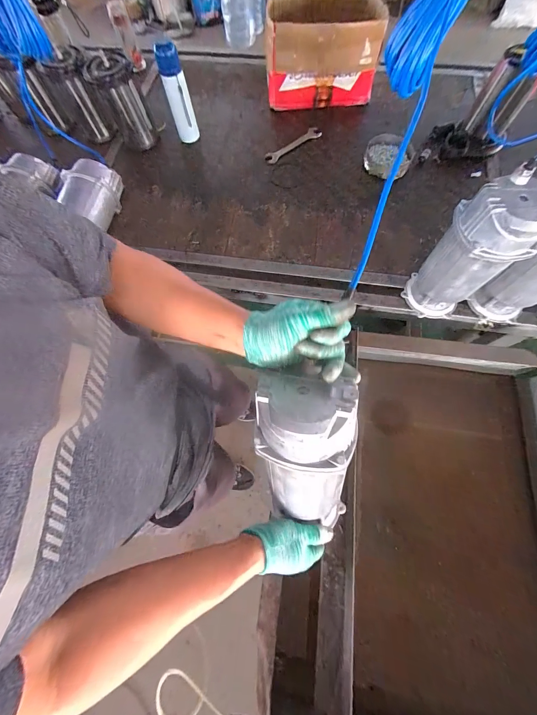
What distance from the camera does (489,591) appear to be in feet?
2.079

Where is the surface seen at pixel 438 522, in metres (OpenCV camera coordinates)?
(0.431, 0.414, 0.724)

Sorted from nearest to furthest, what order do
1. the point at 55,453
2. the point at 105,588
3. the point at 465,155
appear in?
the point at 55,453, the point at 105,588, the point at 465,155

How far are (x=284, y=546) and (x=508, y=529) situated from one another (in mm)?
590

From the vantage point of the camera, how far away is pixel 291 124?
3.303 feet

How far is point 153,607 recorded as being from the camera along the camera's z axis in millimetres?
337

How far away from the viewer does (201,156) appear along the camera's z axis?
0.975 meters

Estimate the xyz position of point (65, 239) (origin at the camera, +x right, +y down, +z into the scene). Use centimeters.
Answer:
(-21.2, -12.4, 28.3)

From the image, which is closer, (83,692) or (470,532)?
(83,692)

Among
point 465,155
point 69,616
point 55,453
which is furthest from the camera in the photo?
point 465,155

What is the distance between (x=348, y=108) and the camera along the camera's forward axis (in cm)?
96.5

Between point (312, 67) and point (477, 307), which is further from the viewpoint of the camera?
point (312, 67)

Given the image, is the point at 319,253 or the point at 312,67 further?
the point at 312,67

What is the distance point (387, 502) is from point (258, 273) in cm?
72.5

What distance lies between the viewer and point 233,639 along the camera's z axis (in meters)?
1.231

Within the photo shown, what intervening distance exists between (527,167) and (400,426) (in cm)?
63.9

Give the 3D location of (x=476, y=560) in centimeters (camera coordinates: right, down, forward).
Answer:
(48.0, 46.6, 66.4)

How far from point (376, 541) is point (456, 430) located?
0.362 m

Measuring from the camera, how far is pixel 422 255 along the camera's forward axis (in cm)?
75.5

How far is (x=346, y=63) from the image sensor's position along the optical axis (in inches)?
33.41

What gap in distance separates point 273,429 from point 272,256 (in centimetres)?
58.3

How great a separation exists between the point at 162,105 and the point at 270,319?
3.260ft

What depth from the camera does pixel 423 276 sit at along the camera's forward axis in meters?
0.626
